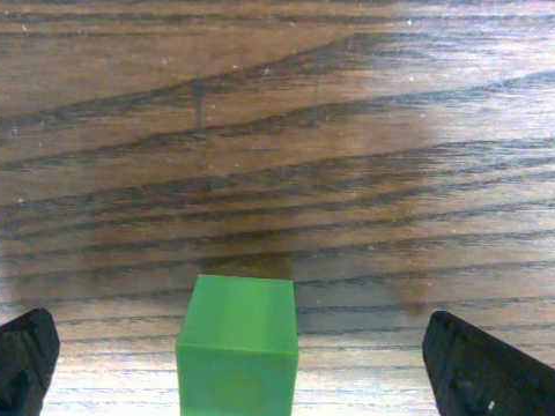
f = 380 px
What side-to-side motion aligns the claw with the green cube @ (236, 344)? 0.1 cm left
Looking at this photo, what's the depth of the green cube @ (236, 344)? 7.9 cm
